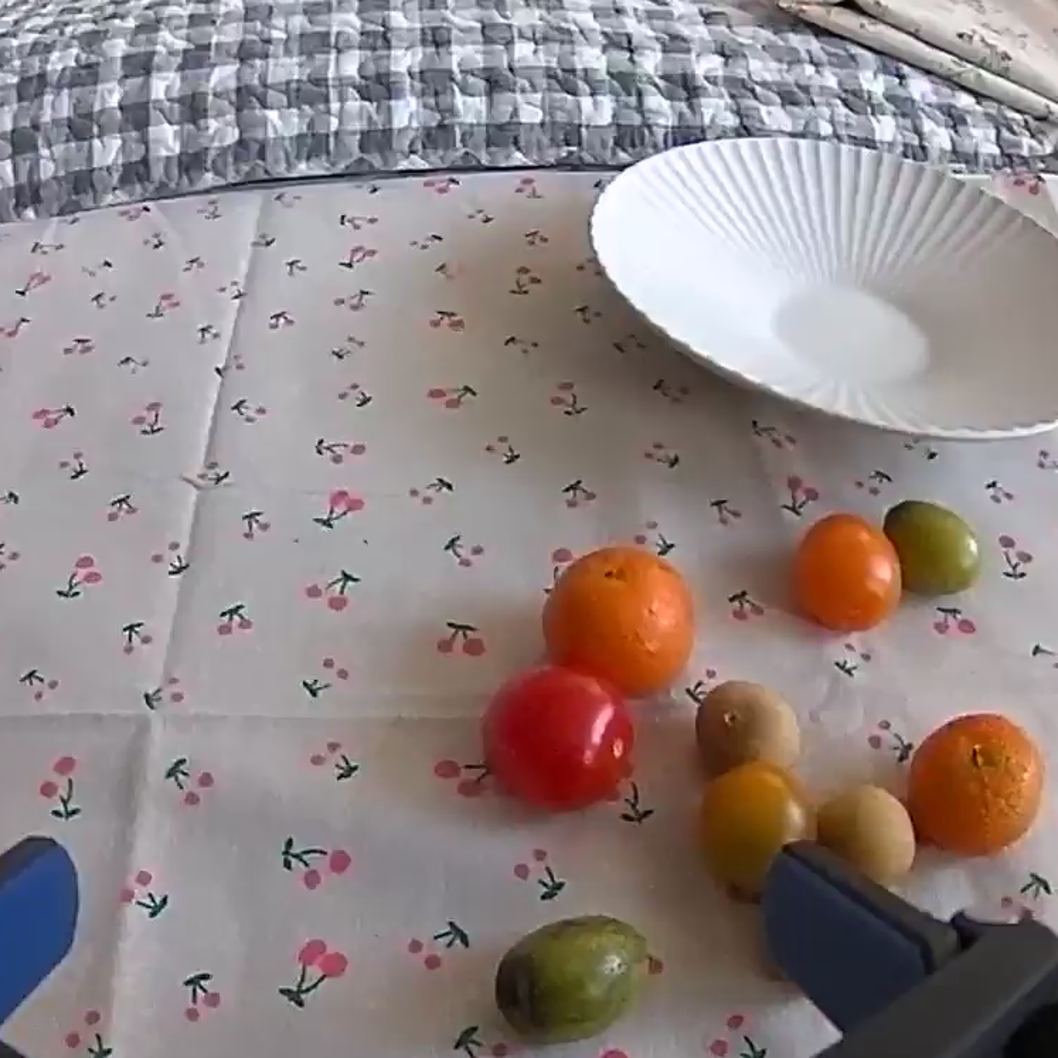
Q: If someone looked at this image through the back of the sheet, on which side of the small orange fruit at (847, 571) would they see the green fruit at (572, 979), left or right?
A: right
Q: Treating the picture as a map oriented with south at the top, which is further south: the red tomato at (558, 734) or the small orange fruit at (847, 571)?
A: the small orange fruit
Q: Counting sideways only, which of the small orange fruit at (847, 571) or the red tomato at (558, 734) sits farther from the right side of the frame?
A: the red tomato
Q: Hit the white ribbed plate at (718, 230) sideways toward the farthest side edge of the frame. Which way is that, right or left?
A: left
